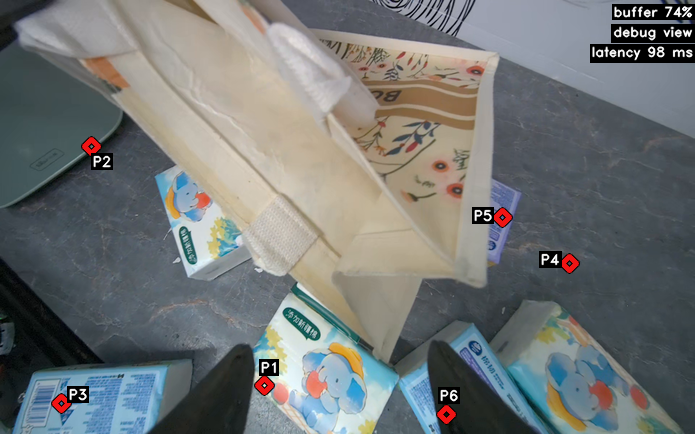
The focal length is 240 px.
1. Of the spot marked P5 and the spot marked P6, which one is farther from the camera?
the spot marked P5
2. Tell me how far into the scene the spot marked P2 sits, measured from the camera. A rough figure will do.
approximately 38 centimetres
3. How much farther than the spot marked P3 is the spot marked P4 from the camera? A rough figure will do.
approximately 9 centimetres
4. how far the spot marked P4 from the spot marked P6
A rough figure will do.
approximately 36 centimetres
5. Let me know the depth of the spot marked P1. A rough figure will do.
approximately 24 centimetres
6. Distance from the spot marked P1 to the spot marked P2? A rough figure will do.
approximately 43 centimetres
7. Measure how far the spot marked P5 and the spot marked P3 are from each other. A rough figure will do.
approximately 49 centimetres
